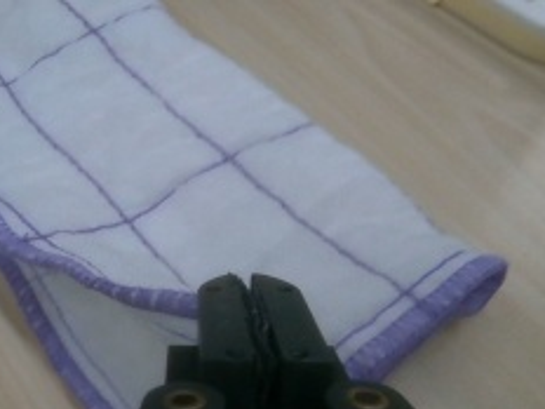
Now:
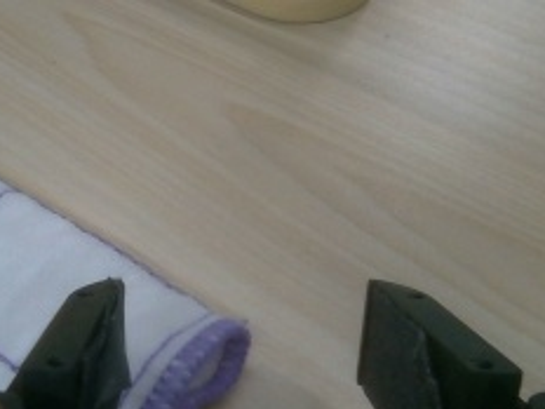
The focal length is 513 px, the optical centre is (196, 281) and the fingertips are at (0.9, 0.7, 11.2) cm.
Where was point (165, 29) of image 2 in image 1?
[431, 42]
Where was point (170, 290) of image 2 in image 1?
[435, 227]
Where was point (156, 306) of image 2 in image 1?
[430, 233]
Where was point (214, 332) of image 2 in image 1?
[479, 268]
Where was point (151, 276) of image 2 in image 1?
[423, 214]
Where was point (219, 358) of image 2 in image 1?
[473, 289]
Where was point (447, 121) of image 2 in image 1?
out of view
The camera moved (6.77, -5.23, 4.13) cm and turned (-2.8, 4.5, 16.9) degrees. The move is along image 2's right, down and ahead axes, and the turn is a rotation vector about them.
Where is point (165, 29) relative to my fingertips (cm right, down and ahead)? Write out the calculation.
Same point in image 1: (431, 42)
Lens distortion: small
Without the rotation = (431, 42) rotated by (2.8, -4.5, -16.9) degrees = (308, -35)
Disparity in x = 308 − 165 = 143 px
Pixels from centre = 308 − 196 = 112 px
Depth = (focal length × move right − pixels from centre × move ahead) / disparity = (513 × 6.77 − 112 × 4.13) / 143 = (3473.01 − 462.56) / 143 = 3010.45 / 143 = 21.1 cm
Right of the camera = (x − centre x) × depth / focal length = (165 − 196) × 21.1 / 513 = -1.3 cm
Down from the camera = (y − centre y) × depth / focal length = (29 − 281) × 21.1 / 513 = -10.4 cm
Offset = (right, down, depth) − fingertips = (-1.3, -10.4, 21.1) − (0.9, 0.7, 11.2) = (-2.2, -11.1, 9.9) cm
Would the fingertips close on that exact spot? no
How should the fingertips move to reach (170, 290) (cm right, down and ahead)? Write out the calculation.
Same point in image 1: (435, 227)
Lens distortion: small
Without the rotation = (435, 227) rotated by (2.8, -4.5, -16.9) degrees = (361, 144)
Disparity in x = 361 − 170 = 191 px
Pixels from centre = 361 − 196 = 165 px
Depth = (focal length × move right − pixels from centre × move ahead) / disparity = (513 × 6.77 − 165 × 4.13) / 191 = (3473.01 − 681.45) / 191 = 2791.56 / 191 = 14.6 cm
Right of the camera = (x − centre x) × depth / focal length = (170 − 196) × 14.6 / 513 = -0.7 cm
Down from the camera = (y − centre y) × depth / focal length = (290 − 281) × 14.6 / 513 = 0.3 cm
Offset = (right, down, depth) − fingertips = (-0.7, 0.3, 14.6) − (0.9, 0.7, 11.2) = (-1.6, -0.4, 3.4) cm
Would the fingertips close on that exact spot? no
